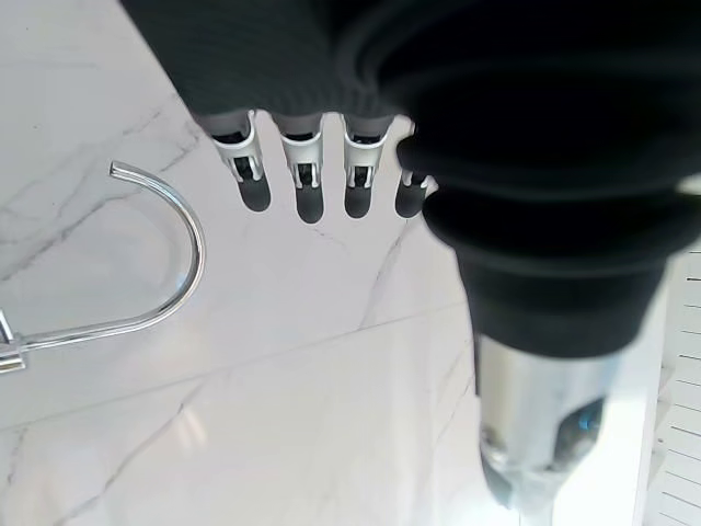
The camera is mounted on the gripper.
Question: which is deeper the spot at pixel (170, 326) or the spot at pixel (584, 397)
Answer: Checking the spot at pixel (170, 326) against the spot at pixel (584, 397), the farther from the camera turns out to be the spot at pixel (170, 326).

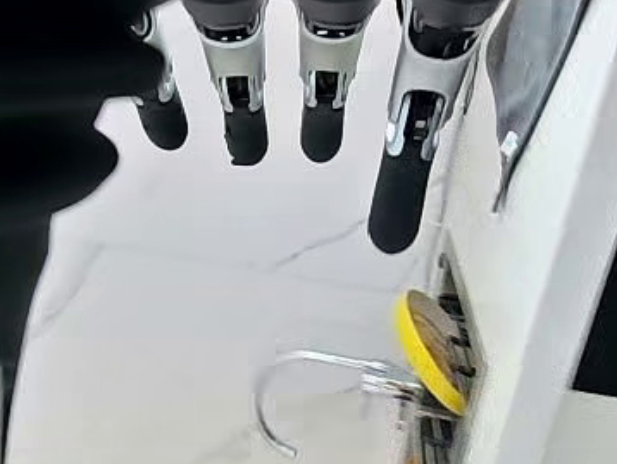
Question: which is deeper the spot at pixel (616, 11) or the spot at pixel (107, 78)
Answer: Checking the spot at pixel (616, 11) against the spot at pixel (107, 78), the farther from the camera turns out to be the spot at pixel (616, 11).

